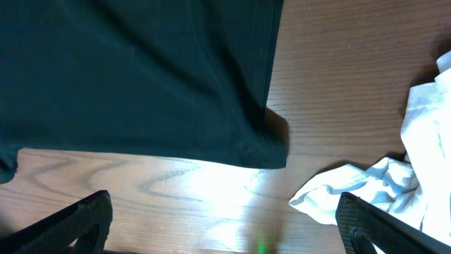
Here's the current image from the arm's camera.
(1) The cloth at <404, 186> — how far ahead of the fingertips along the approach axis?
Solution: about 0.111 metres
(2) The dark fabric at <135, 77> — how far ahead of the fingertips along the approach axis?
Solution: about 0.172 metres
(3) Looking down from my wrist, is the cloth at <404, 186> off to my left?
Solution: no
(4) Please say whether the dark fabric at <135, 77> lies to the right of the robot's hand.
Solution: no
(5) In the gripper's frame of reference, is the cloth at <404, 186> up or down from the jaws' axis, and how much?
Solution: 0.078 metres down
